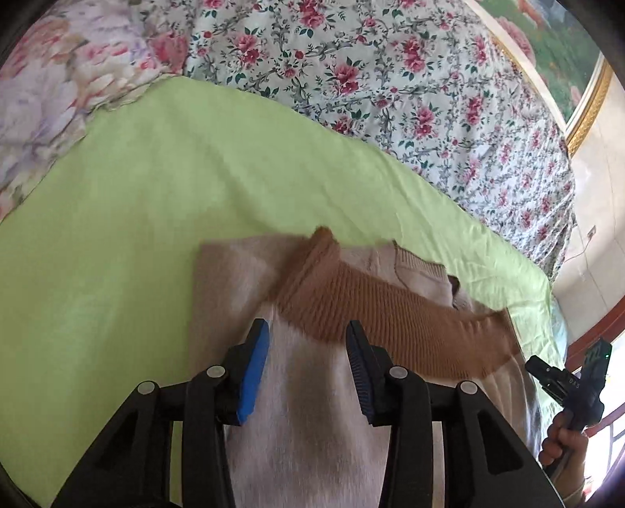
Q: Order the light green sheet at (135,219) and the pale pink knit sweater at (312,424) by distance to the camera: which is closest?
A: Closer: the pale pink knit sweater
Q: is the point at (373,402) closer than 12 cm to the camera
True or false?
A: true
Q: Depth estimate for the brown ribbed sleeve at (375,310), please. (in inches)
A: About 7.0 in from the camera.
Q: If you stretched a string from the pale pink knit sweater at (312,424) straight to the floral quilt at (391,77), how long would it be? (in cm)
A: 38.1 cm
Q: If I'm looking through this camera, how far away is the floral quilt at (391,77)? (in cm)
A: 25.7 cm, roughly.
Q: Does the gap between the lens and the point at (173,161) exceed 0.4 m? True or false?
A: false
